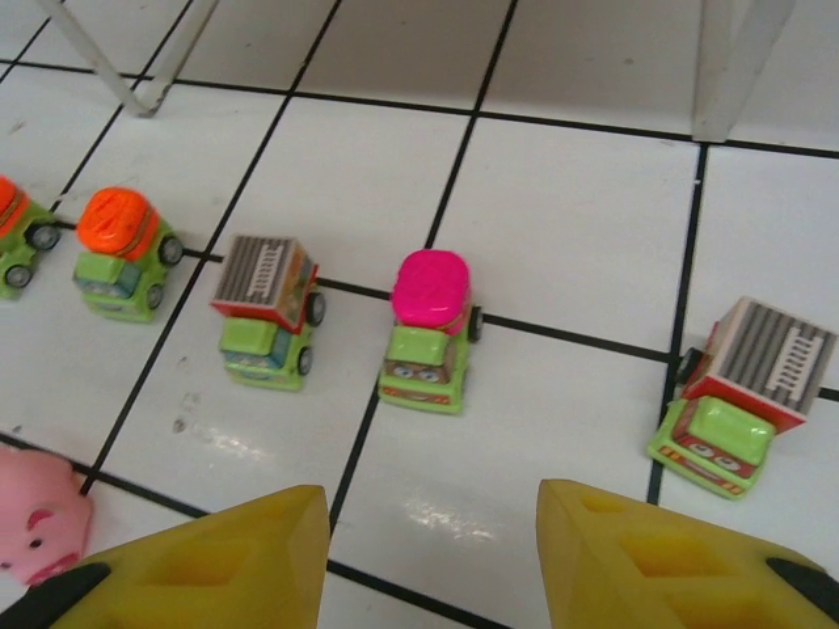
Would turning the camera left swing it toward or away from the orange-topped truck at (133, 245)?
toward
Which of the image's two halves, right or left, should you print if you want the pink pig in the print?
left
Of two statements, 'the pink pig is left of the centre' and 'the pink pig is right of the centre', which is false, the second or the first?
the second
